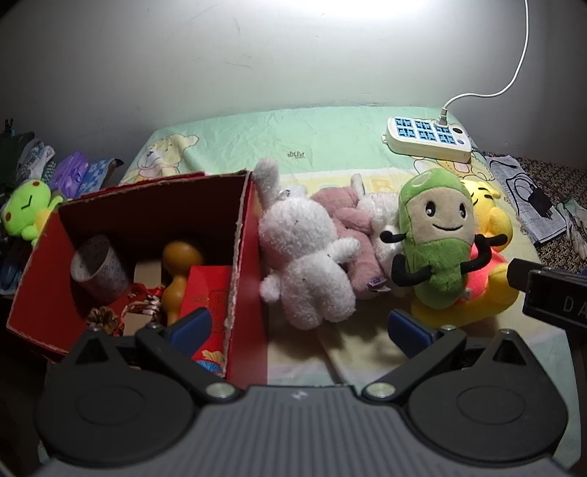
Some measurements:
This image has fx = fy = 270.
Q: which is nearer, the red packet located at (209, 290) or the red cardboard box located at (250, 294)
A: the red cardboard box
Q: Looking at this photo, is the orange gourd located at (180, 279) or the green smiling plush located at (437, 235) farther from where the picture was taken?
A: the orange gourd
Q: What's the distance to the spot at pixel (262, 228) from the camera position?
A: 25.2 cm
